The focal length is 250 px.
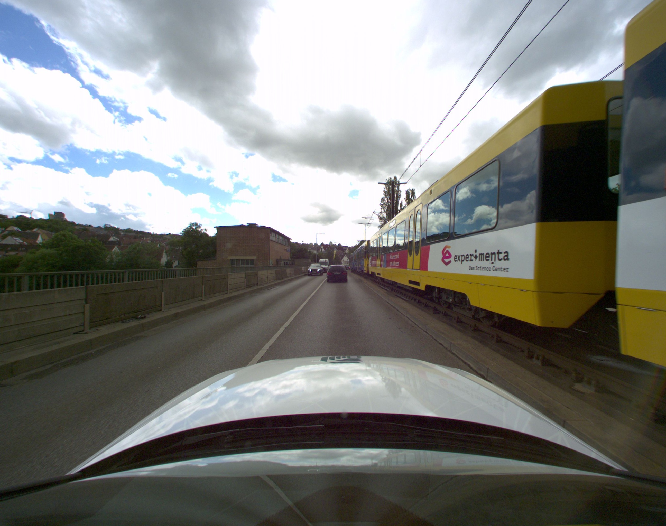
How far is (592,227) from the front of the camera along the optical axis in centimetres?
243

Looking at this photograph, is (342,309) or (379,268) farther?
(379,268)

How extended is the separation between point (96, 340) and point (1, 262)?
390 ft

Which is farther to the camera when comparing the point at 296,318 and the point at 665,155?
the point at 296,318

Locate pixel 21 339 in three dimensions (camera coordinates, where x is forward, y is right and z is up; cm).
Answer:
(396, -503, -123)

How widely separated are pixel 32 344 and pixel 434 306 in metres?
8.78

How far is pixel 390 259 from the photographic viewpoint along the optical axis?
12.0 metres

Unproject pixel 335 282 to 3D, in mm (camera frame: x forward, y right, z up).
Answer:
(20750, -146, -1721)

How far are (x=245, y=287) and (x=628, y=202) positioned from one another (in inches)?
540

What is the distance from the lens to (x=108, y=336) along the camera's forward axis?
4.92 meters

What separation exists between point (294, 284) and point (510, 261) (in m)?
17.0

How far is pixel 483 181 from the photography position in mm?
4225

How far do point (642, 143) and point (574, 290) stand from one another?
53.4 inches

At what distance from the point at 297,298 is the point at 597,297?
10.0 meters

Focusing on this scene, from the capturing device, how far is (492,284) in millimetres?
3983

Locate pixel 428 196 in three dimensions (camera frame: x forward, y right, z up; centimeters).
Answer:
(701, 256, 182)

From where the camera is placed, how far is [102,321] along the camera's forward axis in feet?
17.4

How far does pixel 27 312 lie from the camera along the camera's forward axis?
403 cm

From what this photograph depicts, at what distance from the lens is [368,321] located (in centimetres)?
674

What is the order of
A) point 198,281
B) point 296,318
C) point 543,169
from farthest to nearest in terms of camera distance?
point 198,281 → point 296,318 → point 543,169

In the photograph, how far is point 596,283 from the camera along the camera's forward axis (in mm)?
2359

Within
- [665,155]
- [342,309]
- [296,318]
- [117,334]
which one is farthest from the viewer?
[342,309]

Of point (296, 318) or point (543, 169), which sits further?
point (296, 318)
